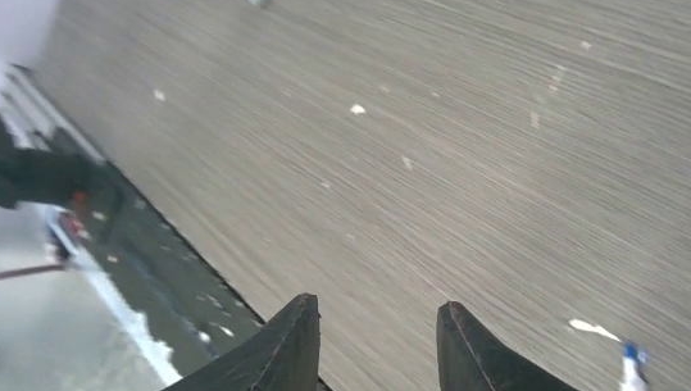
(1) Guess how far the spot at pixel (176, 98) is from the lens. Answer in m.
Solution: 0.594 metres
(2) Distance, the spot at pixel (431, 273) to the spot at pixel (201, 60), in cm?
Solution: 33.8 centimetres
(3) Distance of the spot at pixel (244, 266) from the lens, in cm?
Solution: 49.5 centimetres
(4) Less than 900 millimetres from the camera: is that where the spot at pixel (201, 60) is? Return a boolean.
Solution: true
